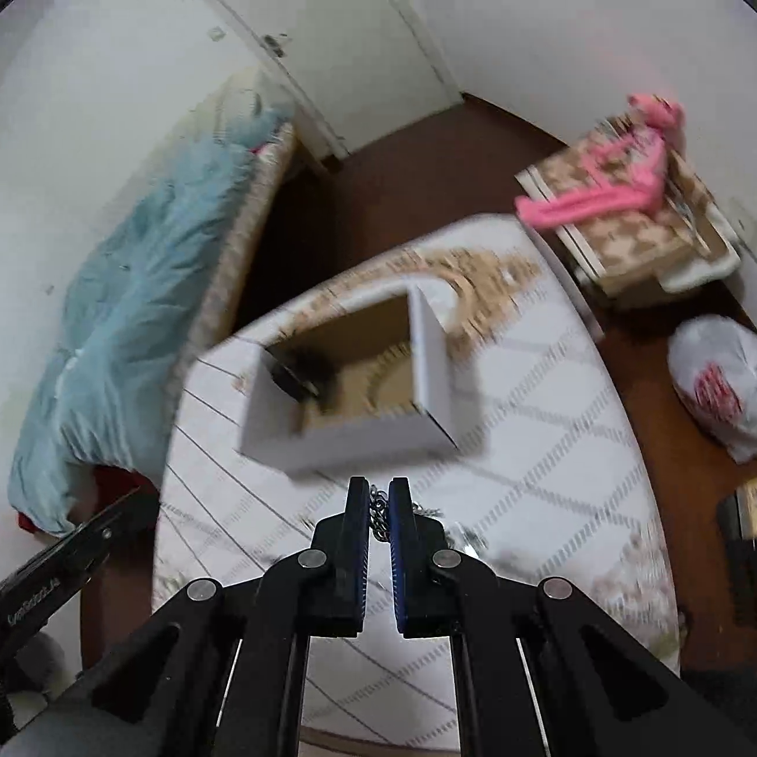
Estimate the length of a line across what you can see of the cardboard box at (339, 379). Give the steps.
True size ≈ 13.3 cm
Endpoints: (331, 319), (351, 462)
Apparent size = √((351 − 331)² + (462 − 319)²) = 144 px
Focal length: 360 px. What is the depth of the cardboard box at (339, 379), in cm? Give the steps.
Distance from the camera = focal length × true size / apparent size = 360 × 13.3 / 144 = 33.2 cm
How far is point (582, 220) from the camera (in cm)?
59.1
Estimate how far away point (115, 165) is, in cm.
158.6
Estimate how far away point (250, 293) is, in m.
1.607
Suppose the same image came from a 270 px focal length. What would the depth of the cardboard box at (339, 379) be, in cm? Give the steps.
Distance from the camera = focal length × true size / apparent size = 270 × 13.3 / 144 = 24.9 cm
